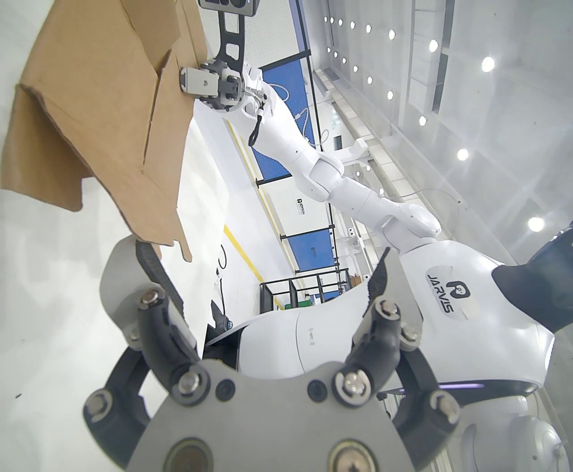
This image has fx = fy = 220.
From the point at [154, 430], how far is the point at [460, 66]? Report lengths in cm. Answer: 443.6 cm
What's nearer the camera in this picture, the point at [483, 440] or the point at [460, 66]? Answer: The point at [483, 440]
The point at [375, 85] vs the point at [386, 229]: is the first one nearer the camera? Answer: No
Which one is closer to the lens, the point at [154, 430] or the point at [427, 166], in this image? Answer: The point at [154, 430]
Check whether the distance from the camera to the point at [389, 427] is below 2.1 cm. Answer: No
